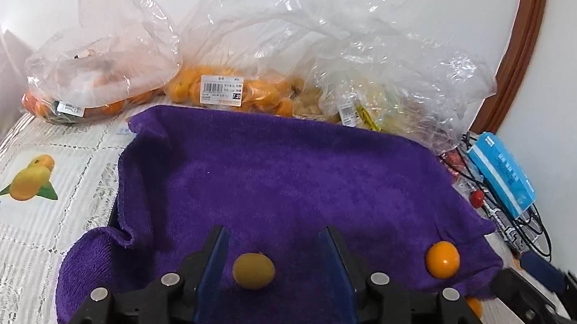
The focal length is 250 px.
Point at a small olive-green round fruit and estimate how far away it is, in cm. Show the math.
Pixel: (254, 270)
Endpoints: (232, 270), (275, 272)
Size in pixels = sqrt((275 - 232)^2 + (272 - 270)^2) = 43 px
Actual size: about 2.6 cm
Distance from the camera = focal length * actual size / size in pixels = 250 * 2.6 / 43 = 15.1 cm
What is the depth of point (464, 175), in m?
0.285
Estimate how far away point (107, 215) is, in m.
0.163
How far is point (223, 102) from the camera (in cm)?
29.6
